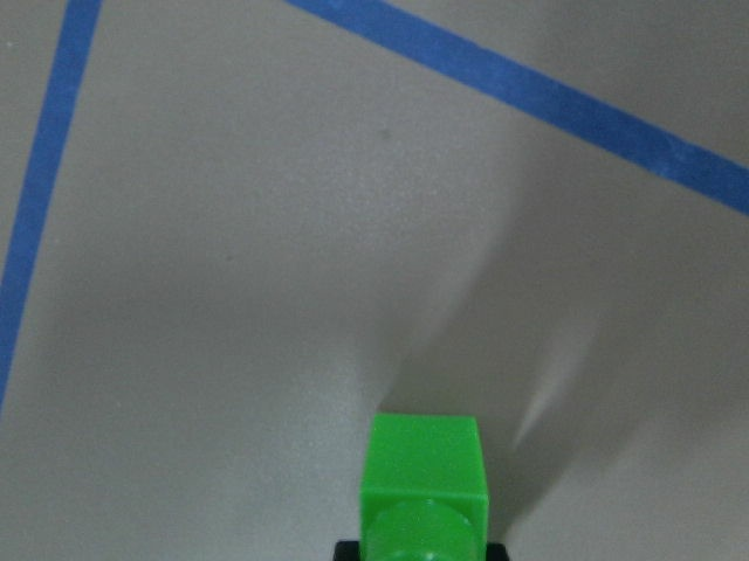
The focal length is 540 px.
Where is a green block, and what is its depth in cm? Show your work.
Location: (425, 496)
Endpoints: (361, 487), (486, 487)
Apparent size = 486 - 361 = 125 px
Real size: about 3.0 cm
Depth = focal length * real size / apparent size = 540 * 3.0 / 125 = 13.0 cm
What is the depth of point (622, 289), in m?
0.146
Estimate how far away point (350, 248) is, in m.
0.156
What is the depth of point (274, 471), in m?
0.181
